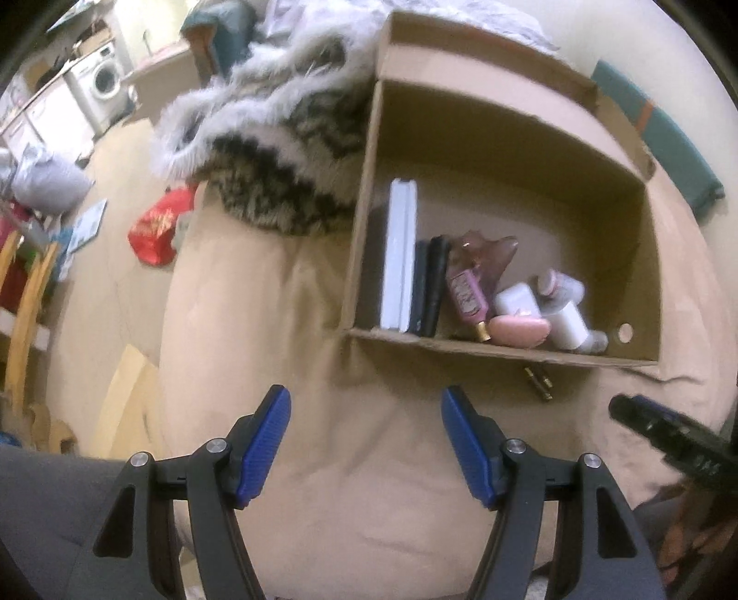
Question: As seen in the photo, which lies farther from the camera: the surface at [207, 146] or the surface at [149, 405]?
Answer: the surface at [149, 405]

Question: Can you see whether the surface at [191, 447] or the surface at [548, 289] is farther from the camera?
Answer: the surface at [548, 289]

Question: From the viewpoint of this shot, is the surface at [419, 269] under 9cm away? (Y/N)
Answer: N

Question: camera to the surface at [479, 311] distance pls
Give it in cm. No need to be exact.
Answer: 21cm

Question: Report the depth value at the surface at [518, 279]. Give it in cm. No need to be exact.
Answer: 24cm

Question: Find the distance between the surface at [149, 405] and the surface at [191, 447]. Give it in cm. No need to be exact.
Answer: 45cm

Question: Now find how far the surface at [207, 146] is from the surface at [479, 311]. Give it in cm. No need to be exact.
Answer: 30cm

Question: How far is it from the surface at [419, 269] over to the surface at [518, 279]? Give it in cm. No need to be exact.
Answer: 10cm

